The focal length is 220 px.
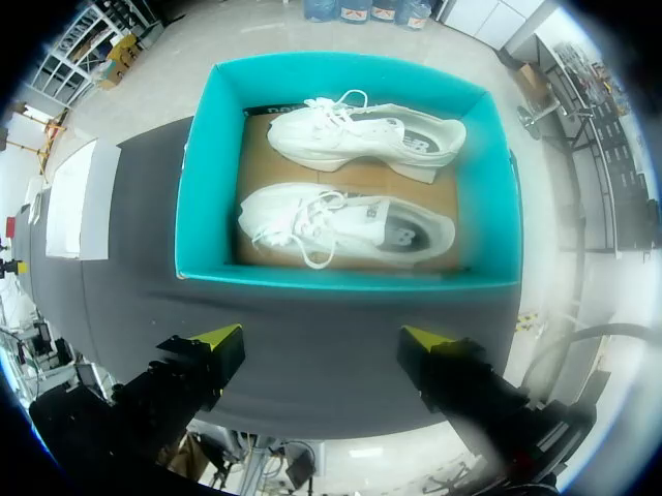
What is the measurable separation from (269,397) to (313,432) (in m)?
0.14

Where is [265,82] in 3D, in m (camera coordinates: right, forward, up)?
(-0.087, 0.243, 0.248)

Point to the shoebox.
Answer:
(347, 280)

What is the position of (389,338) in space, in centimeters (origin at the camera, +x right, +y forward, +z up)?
(11.4, 35.0, -15.4)

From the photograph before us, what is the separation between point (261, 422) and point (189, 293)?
0.31 metres

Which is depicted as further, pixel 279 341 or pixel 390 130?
pixel 279 341

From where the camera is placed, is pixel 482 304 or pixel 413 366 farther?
pixel 482 304

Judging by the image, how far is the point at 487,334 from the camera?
0.35 m

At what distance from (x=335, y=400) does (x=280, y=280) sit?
12.07 inches

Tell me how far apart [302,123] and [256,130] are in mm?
114

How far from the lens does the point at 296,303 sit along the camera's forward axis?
1.142ft

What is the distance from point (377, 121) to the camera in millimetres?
238

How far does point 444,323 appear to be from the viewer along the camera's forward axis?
350 mm

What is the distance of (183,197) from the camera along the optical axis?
0.19 meters

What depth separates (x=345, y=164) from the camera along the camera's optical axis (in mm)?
338

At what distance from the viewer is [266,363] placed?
0.35 m

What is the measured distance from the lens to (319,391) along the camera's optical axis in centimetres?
35.1
